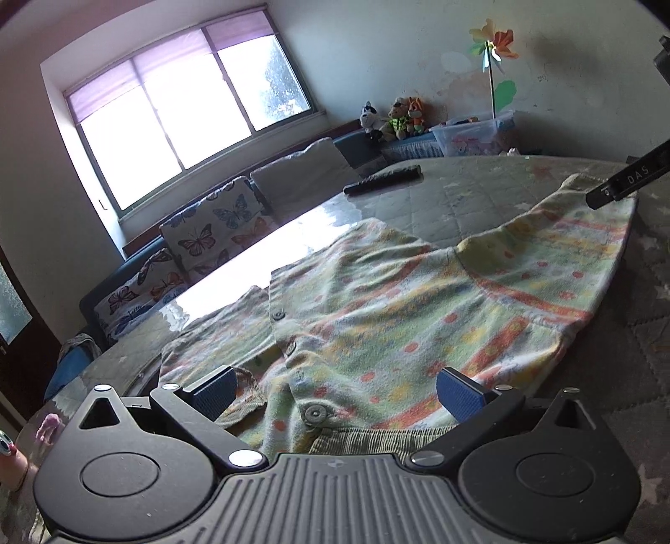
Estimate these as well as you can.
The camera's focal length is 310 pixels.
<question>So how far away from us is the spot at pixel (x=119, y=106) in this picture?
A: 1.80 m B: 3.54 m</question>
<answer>A</answer>
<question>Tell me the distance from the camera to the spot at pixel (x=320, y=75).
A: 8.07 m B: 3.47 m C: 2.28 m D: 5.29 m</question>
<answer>C</answer>
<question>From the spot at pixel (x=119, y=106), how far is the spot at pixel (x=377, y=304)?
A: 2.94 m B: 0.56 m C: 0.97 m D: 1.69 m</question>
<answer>A</answer>
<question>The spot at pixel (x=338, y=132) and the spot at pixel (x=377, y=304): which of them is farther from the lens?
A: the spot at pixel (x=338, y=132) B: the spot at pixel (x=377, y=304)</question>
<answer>A</answer>
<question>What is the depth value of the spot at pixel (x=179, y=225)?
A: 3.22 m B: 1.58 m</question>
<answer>B</answer>
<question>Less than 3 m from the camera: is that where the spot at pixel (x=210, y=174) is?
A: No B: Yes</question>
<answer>B</answer>
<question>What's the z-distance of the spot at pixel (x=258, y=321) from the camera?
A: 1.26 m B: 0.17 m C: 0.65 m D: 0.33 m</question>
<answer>D</answer>
